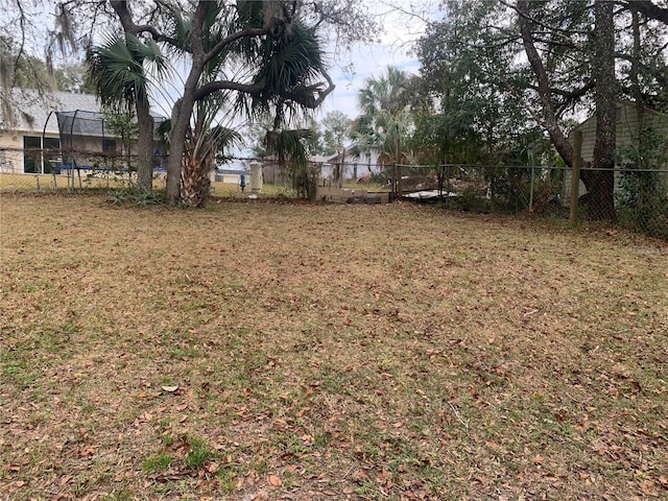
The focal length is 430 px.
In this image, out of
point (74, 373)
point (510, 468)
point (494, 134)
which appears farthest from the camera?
point (494, 134)

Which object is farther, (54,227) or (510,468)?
(54,227)

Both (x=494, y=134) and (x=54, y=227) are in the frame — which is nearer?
(x=54, y=227)

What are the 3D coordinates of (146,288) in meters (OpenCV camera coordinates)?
(-1.71, 0.35, 3.96)

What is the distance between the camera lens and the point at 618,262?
5238 millimetres

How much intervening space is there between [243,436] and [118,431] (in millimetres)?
596

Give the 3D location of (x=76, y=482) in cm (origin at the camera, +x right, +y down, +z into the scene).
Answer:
(-104, 94, 175)

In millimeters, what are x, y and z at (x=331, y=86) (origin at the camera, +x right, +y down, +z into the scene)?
(-57, -3565, 9422)

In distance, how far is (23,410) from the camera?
219 centimetres

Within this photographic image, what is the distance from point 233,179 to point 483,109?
62.4 feet

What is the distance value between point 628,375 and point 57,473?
3114mm

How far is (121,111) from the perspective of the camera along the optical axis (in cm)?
959

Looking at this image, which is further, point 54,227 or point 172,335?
point 54,227

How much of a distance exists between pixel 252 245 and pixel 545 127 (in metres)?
6.68

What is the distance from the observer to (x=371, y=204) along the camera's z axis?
1221 cm

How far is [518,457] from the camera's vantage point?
198 cm

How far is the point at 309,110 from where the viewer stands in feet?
30.9

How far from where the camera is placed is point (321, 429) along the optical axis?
2148 millimetres

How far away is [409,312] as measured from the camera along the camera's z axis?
364 cm

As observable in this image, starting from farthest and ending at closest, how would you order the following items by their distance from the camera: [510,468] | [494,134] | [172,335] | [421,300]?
[494,134], [421,300], [172,335], [510,468]

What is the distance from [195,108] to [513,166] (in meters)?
6.86

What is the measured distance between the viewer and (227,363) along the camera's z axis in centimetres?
273

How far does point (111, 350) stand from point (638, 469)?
296cm
